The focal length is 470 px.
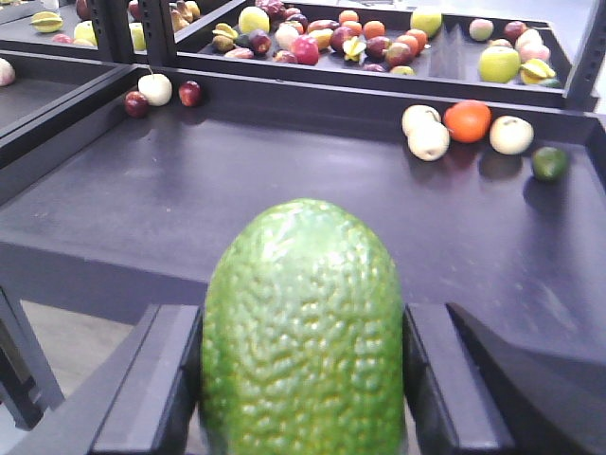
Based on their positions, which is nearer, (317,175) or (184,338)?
(184,338)

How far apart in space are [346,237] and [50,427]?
0.243ft

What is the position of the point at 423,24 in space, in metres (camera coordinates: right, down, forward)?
(0.441, -0.678, 1.693)

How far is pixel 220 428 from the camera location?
0.332 ft

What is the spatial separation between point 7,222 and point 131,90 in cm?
54.6

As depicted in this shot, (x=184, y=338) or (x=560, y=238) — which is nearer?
(x=184, y=338)

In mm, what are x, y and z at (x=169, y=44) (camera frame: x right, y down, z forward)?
(-365, -462, 1289)

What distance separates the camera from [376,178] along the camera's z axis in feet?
3.12

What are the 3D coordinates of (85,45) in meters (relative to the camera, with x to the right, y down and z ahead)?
(-0.644, -0.495, 1.402)

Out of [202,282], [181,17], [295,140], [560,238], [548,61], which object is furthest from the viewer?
[181,17]

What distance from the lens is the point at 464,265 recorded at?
733mm

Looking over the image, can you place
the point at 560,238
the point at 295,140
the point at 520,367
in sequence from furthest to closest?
1. the point at 295,140
2. the point at 560,238
3. the point at 520,367

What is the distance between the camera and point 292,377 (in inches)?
3.86

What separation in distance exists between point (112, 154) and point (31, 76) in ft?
1.91

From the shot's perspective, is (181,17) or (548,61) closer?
(548,61)

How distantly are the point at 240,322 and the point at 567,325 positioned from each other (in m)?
0.66

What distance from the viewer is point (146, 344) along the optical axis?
0.321 feet

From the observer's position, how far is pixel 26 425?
1219 mm

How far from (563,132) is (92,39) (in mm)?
1385

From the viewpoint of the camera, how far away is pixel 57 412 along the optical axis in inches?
2.96

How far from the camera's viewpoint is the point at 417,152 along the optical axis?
993mm

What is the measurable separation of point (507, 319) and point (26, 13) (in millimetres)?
2082

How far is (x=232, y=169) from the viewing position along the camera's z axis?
97.5 centimetres
